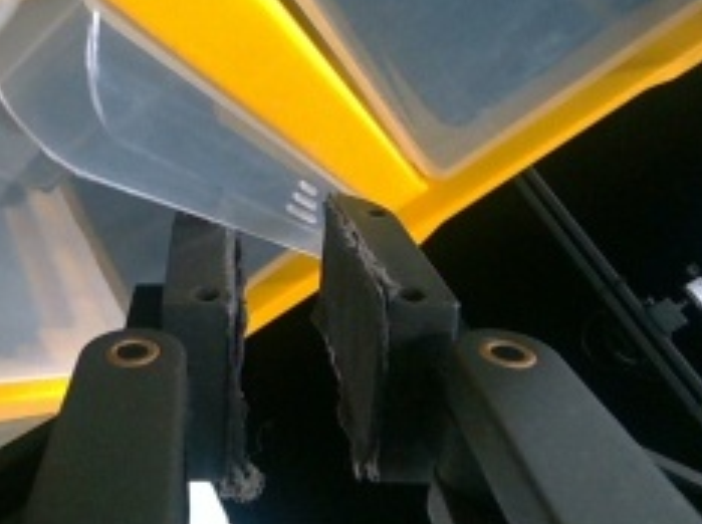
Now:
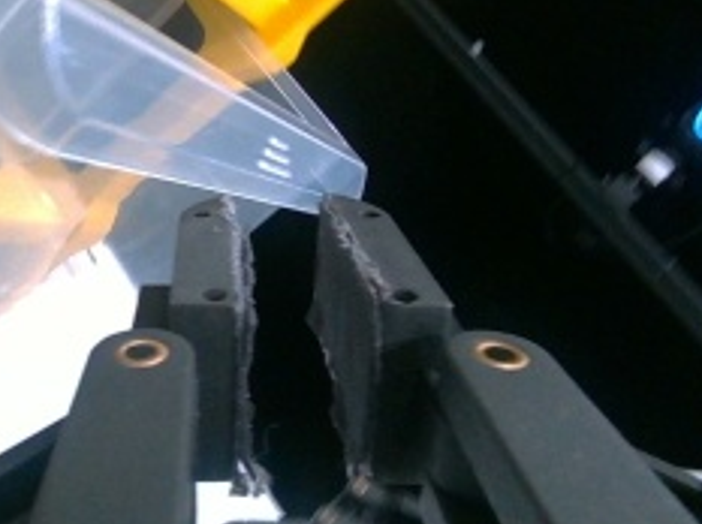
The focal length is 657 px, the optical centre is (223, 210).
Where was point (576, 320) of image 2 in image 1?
hidden
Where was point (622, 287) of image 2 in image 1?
[661, 415]
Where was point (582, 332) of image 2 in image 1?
hidden
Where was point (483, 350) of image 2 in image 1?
on the gripper
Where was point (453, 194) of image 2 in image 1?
[488, 294]
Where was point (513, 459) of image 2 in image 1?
on the gripper
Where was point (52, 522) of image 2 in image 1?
on the gripper
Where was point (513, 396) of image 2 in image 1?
on the gripper
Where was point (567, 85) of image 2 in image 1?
[617, 197]
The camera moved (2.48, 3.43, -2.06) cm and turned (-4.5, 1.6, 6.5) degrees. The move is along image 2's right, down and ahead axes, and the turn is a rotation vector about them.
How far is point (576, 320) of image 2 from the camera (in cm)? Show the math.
Match in image 1: hidden, so can't triangulate
Estimated depth ≈ 109.9 cm
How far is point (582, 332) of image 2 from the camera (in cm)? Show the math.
Match in image 1: hidden, so can't triangulate
Estimated depth ≈ 109.5 cm
